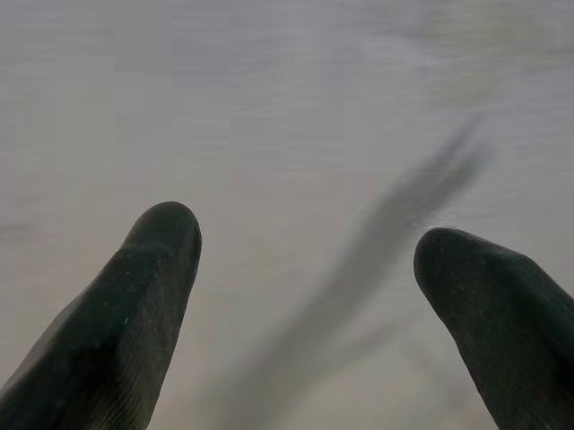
Tell me if the spot at (507, 115) is farther away than the spot at (390, 202). No
Quick check: how far is the spot at (279, 121) from the spot at (516, 378), in cm? Tell me briefly. approx 14.5 cm
Give me the depth of the spot at (323, 204). In cm, please. Tell me briefly. Approximately 22.0 cm.
how far is the spot at (507, 115) from the spot at (486, 80) in real life
In cm, please. Tell me briefly. It's about 2.7 cm.
Depth to the spot at (279, 121), please. In cm, please. Tell me briefly. Around 18.1 cm.
depth from camera for the spot at (516, 378)
In cm, please. Tell me briefly. Looks like 6.6 cm.
